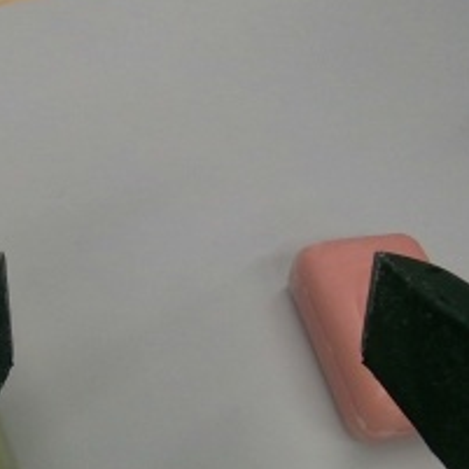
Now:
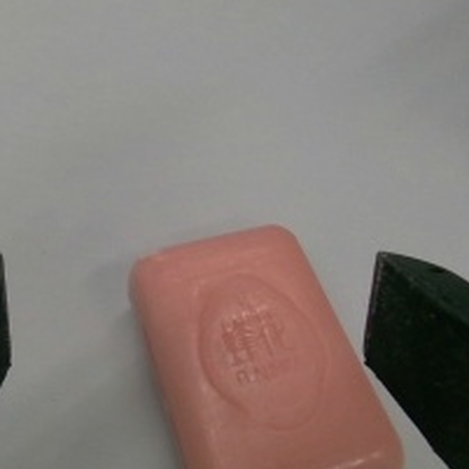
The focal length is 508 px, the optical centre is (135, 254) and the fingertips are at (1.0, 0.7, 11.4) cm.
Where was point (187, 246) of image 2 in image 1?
[342, 240]
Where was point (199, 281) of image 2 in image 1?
[352, 263]
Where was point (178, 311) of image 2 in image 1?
[341, 281]
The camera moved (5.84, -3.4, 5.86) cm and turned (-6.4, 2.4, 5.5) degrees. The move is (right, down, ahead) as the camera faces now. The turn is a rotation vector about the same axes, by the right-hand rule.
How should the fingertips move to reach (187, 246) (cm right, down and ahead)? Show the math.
Same point in image 1: (342, 240)
Lens distortion: small
Corrected for the turn = (342, 240) rotated by (6.4, -2.4, -5.5) degrees = (315, 165)
Parallax in x = 315 - 187 = 128 px
Pixels from centre = 315 - 135 = 180 px
Depth = (focal length * move right - pixels from centre * move ahead) / parallax = (508 * 5.84 - 180 * 5.86) / 128 = (2966.72 - 1054.8) / 128 = 1911.92 / 128 = 14.9 cm
Right of the camera = (x - centre x) * depth / focal length = (187 - 135) * 14.9 / 508 = 1.5 cm
Down from the camera = (y - centre y) * depth / focal length = (246 - 254) * 14.9 / 508 = -0.2 cm
From the fingertips = (right, down, depth) - fingertips = (1.5, -0.2, 14.9) - (1.0, 0.7, 11.4) = (0.5, -0.9, 3.5) cm
Is that point where the fingertips would close? no
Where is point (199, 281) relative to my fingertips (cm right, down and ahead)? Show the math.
Same point in image 1: (352, 263)
Lens distortion: small
Corrected for the turn = (352, 263) rotated by (6.4, -2.4, -5.5) degrees = (326, 187)
Parallax in x = 326 - 199 = 127 px
Pixels from centre = 326 - 135 = 191 px
Depth = (focal length * move right - pixels from centre * move ahead) / parallax = (508 * 5.84 - 191 * 5.86) / 127 = (2966.72 - 1119.26) / 127 = 1847.46 / 127 = 14.5 cm
Right of the camera = (x - centre x) * depth / focal length = (199 - 135) * 14.5 / 508 = 1.8 cm
Down from the camera = (y - centre y) * depth / focal length = (281 - 254) * 14.5 / 508 = 0.8 cm
From the fingertips = (right, down, depth) - fingertips = (1.8, 0.8, 14.5) - (1.0, 0.7, 11.4) = (0.8, 0.1, 3.1) cm
Is that point where the fingertips would close? no
